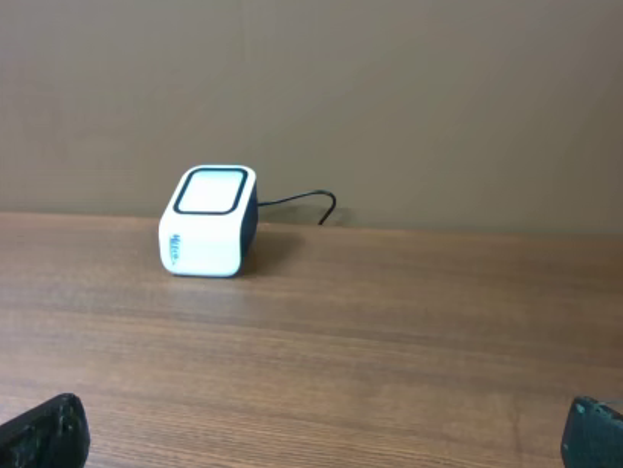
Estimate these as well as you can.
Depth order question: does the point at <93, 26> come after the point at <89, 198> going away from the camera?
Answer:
No
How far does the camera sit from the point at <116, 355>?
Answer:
41.6 cm
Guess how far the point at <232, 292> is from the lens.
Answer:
50.1 cm
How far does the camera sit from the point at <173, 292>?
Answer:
50.6 cm
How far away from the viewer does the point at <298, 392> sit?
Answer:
36.8 cm
